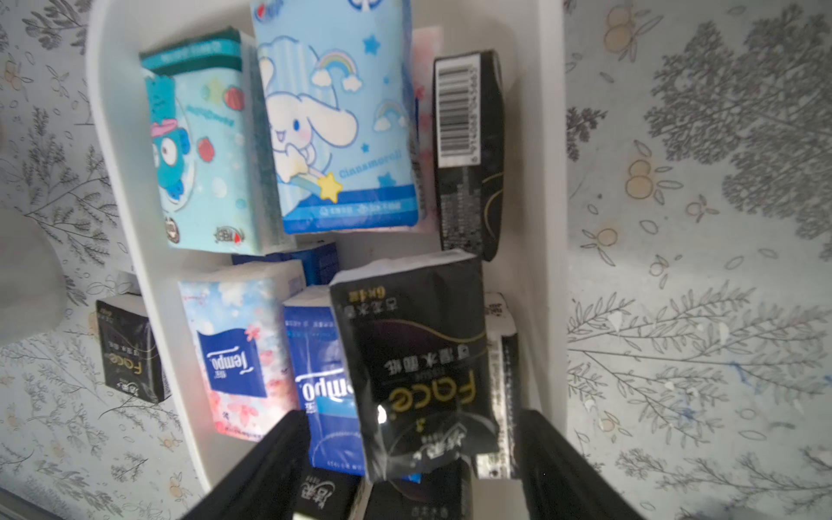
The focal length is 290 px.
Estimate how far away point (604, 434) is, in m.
0.160
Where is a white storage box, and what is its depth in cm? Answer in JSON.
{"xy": [117, 27], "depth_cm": 10.3}
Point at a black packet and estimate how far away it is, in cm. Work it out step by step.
Position in the image: (469, 131)
Endpoints: (434, 156), (504, 155)
Span in the image = sqrt((504 - 434)^2 + (156 - 155)^2) = 70 px
Actual span: about 2.4 cm
Depth = focal length * actual span / span in the image = 290 * 2.4 / 70 = 9.9 cm
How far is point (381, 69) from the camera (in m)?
0.086
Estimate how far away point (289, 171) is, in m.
0.100
